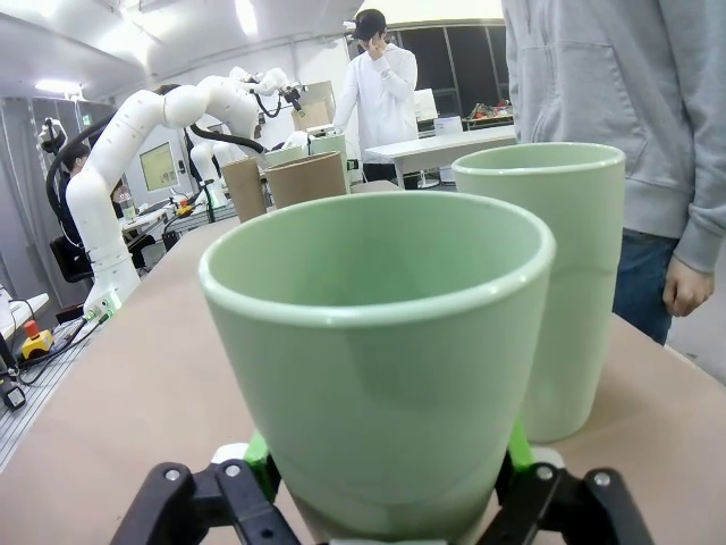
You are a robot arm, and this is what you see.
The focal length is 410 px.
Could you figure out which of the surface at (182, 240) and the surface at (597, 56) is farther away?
the surface at (182, 240)

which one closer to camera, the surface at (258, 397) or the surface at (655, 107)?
the surface at (258, 397)

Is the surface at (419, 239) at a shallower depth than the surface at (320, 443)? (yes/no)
no

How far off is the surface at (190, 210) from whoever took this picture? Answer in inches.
roughly 94.8 inches

